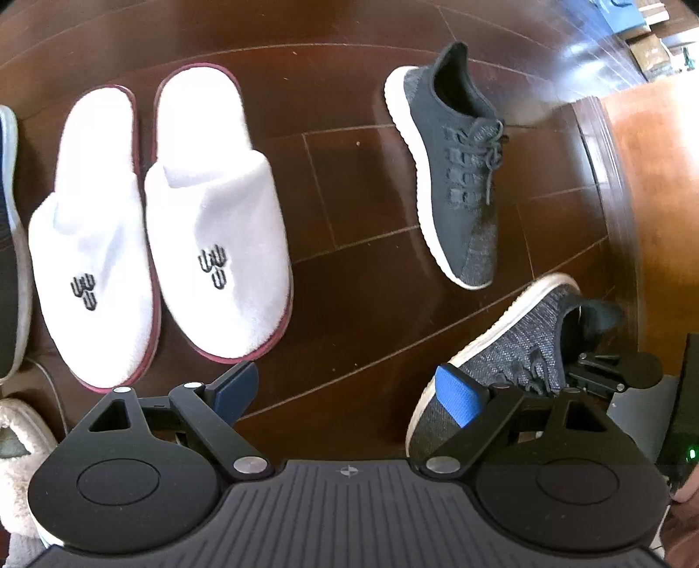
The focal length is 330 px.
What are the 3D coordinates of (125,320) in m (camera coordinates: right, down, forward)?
(-0.175, 0.017, 0.210)

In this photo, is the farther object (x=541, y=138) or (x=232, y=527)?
(x=541, y=138)

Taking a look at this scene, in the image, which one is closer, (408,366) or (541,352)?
(541,352)

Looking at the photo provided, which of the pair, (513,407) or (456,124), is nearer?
(513,407)

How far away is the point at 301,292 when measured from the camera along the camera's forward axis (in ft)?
1.02

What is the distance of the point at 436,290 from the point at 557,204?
13.08 inches

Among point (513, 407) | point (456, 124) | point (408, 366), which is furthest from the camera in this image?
point (408, 366)

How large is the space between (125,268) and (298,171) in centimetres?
18.8

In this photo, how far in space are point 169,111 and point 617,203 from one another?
2.784 ft

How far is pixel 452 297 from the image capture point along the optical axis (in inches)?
15.51

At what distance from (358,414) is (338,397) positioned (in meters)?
0.03

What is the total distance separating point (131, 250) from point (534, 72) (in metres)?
0.76

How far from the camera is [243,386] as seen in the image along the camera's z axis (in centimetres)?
11.7

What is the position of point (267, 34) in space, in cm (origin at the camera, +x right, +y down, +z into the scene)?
(-9.8, -30.9, 28.2)

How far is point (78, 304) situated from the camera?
0.19 metres

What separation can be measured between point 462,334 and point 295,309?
219 millimetres

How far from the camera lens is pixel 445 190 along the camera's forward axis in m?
0.30

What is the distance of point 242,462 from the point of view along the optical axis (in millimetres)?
62

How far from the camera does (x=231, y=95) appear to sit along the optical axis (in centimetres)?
24.6

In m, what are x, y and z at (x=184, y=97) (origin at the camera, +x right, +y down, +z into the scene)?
(-0.152, -0.182, 0.228)

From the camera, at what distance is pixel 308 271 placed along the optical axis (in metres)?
0.31

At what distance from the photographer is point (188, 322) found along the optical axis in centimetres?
23.3

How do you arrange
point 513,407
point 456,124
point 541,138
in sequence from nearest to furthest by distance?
point 513,407
point 456,124
point 541,138
